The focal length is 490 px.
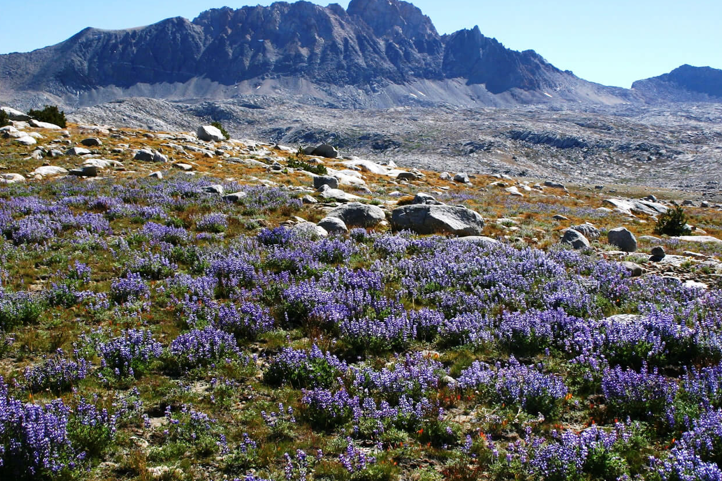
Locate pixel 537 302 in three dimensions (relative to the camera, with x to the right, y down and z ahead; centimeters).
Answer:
(346, 121, 940)

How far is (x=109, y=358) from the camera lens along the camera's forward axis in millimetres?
7149

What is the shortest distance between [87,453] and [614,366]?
6.88 m

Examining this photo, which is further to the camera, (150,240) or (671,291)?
(150,240)

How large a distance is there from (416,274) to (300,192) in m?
11.1

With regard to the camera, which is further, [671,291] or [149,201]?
[149,201]

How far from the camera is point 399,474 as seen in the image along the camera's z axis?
520 cm

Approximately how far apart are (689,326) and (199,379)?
7958 millimetres

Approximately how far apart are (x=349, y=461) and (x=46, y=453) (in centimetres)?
297

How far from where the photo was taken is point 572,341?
7652 mm

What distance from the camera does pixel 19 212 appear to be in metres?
14.7

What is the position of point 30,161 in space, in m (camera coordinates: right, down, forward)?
(-15.41, -3.70, 24.01)

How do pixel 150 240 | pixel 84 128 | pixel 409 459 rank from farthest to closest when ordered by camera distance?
pixel 84 128 → pixel 150 240 → pixel 409 459

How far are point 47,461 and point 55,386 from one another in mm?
1871

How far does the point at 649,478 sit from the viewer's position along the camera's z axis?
4764 millimetres

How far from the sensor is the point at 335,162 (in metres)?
40.9

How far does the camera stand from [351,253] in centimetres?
1243

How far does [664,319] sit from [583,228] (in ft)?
34.8

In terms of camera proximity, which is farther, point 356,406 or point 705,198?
point 705,198

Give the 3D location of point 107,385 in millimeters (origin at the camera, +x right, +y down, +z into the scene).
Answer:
(-3312, 1908, 6718)

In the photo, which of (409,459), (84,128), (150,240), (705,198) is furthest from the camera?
(705,198)

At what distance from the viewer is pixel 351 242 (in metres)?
13.0

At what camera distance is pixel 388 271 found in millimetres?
11096
